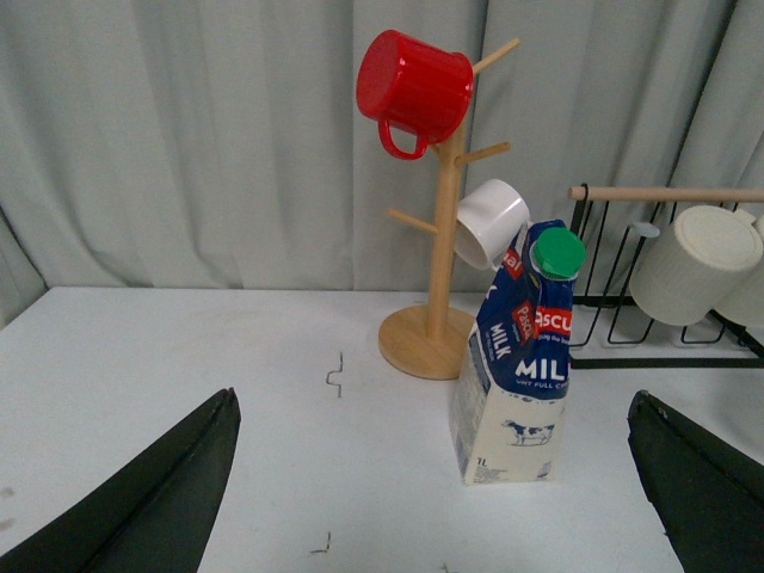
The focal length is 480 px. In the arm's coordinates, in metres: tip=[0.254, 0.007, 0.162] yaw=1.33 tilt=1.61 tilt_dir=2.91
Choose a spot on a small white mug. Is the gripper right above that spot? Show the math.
Small white mug: pixel (490, 220)
Spot straight below the gripper: below the picture
Gap right in the picture ≈ 0.095 m
Gap up in the picture ≈ 0.351 m
Picture right, in the arm's axes = (cos(yaw), sin(yaw)) = (cos(1.33), sin(1.33)) = (0.238, 0.971)
Picture up, in the arm's axes = (-sin(yaw), cos(yaw)) = (-0.971, 0.238)
Move = gap right × picture right + gap up × picture up = 0.095 × (0.238, 0.971) + 0.351 × (-0.971, 0.238) = (-0.318, 0.176) m
Target = tip + move = (0.254, 0.007) + (-0.318, 0.176) = (-0.064, 0.183) m
Length of the move = √((-0.318)² + 0.176²) = 0.363 m
Lined up (within 0.02 m)? 0.363 ≥ 0.02, so no
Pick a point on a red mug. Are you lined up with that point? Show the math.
Red mug: pixel (411, 85)
Spot straight below the gripper: below the picture
Gap right in the picture ≈ 0.010 m
Gap up in the picture ≈ 0.293 m
Picture right, in the arm's axes = (cos(yaw), sin(yaw)) = (cos(1.33), sin(1.33)) = (0.238, 0.971)
Picture up, in the arm's axes = (-sin(yaw), cos(yaw)) = (-0.971, 0.238)
Move = gap right × picture right + gap up × picture up = 0.010 × (0.238, 0.971) + 0.293 × (-0.971, 0.238) = (-0.282, 0.079) m
Target = tip + move = (0.254, 0.007) + (-0.282, 0.079) = (-0.028, 0.086) m
Length of the move = √((-0.282)² + 0.079²) = 0.293 m
Lined up (within 0.02 m)? 0.293 ≥ 0.02, so no
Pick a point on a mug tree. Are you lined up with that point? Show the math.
Mug tree: pixel (444, 238)
Spot straight below the gripper: below the picture
Gap right in the picture ≈ 0.053 m
Gap up in the picture ≈ 0.342 m
Picture right, in the arm's axes = (cos(yaw), sin(yaw)) = (cos(1.33), sin(1.33)) = (0.238, 0.971)
Picture up, in the arm's axes = (-sin(yaw), cos(yaw)) = (-0.971, 0.238)
Move = gap right × picture right + gap up × picture up = 0.053 × (0.238, 0.971) + 0.342 × (-0.971, 0.238) = (-0.319, 0.133) m
Target = tip + move = (0.254, 0.007) + (-0.319, 0.133) = (-0.065, 0.140) m
Length of the move = √((-0.319)² + 0.133²) = 0.346 m
Lined up (within 0.02 m)? 0.346 ≥ 0.02, so no
